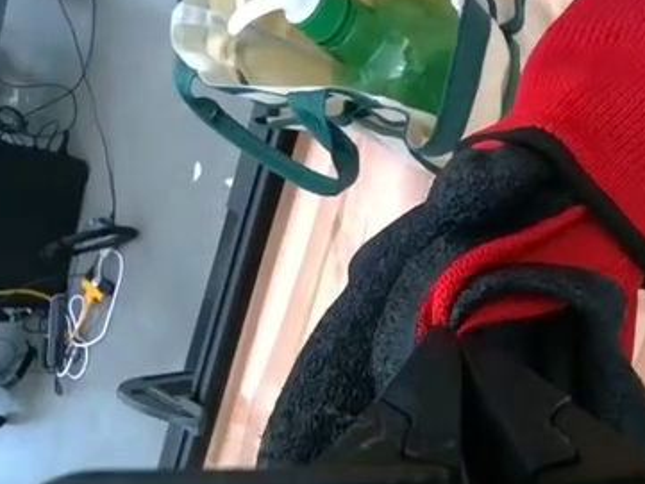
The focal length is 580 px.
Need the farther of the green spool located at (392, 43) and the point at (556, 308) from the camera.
green spool located at (392, 43)

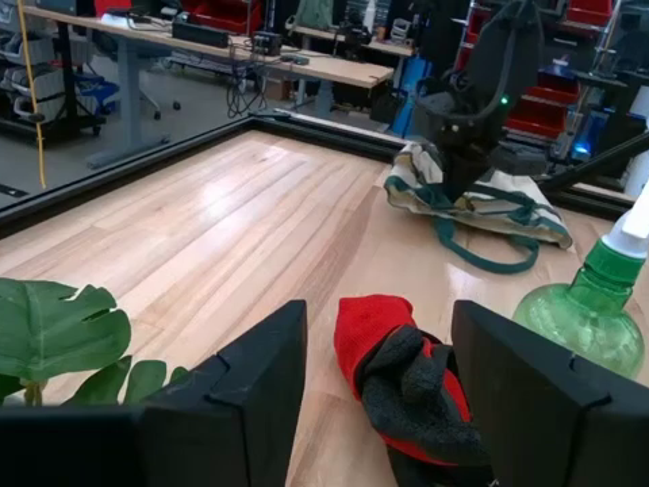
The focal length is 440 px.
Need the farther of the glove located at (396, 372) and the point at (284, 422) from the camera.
glove located at (396, 372)

